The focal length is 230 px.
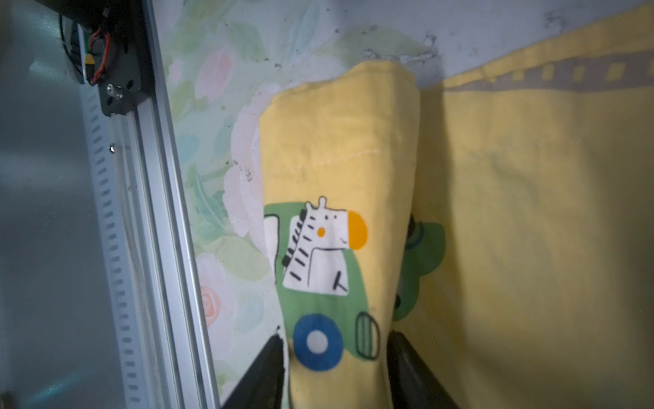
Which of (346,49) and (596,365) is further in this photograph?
(346,49)

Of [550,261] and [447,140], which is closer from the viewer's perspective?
[550,261]

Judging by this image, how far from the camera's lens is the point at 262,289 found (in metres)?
0.168

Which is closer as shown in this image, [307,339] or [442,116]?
[307,339]

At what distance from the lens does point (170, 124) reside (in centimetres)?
20.6

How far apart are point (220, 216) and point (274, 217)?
0.102m

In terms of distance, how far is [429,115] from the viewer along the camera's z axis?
11.8 centimetres

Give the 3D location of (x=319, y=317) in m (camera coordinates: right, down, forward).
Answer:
(-0.004, 0.037, 0.086)

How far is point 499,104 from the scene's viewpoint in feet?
0.344

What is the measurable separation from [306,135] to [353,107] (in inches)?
0.90

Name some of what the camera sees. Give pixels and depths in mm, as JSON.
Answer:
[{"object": "pillowcase", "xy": [340, 141], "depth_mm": 95}]

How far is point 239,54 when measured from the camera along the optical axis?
0.561ft

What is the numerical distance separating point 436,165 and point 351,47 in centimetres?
8.4

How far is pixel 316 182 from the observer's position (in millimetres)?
97

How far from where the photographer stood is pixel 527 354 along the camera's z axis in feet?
0.319

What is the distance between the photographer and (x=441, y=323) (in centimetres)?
11.2

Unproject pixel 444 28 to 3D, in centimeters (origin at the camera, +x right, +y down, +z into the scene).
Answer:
(5.9, -8.6, 11.6)

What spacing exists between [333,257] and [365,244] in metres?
0.013
